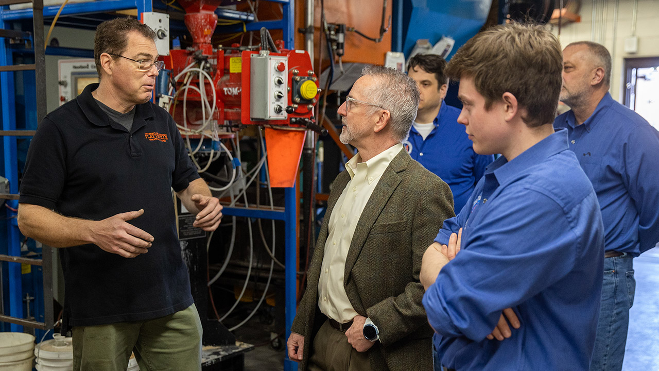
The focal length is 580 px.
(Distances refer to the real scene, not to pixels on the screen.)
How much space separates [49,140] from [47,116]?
12 centimetres

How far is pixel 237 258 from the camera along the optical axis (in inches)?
173

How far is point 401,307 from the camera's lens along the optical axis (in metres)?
1.76

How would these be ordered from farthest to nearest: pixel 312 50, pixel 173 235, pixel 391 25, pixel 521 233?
pixel 391 25
pixel 312 50
pixel 173 235
pixel 521 233

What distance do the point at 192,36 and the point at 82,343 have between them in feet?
6.06

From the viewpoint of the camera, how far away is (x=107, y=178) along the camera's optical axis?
2002mm

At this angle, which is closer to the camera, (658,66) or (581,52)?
(581,52)

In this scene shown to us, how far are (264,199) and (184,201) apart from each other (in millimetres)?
1800

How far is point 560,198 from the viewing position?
1113 millimetres

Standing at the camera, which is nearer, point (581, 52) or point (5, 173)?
point (581, 52)

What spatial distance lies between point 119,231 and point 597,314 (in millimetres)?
1326

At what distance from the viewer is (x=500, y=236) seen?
3.67 ft

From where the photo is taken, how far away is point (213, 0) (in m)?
3.19

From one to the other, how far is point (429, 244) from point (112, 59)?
51.8 inches

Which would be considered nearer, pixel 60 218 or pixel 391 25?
pixel 60 218

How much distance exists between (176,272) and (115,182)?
43 centimetres

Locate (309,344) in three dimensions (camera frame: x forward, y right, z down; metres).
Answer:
(2.01, -0.07, 0.55)

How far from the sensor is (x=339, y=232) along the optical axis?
1977mm

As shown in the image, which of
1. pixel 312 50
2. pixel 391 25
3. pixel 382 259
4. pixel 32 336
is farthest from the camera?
pixel 391 25

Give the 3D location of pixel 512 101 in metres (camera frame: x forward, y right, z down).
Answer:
(1.18, 0.37, -0.17)

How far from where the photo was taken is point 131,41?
2115 millimetres

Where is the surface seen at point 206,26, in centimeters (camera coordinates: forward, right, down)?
(321, -69, -88)

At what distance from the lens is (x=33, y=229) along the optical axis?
6.21 feet
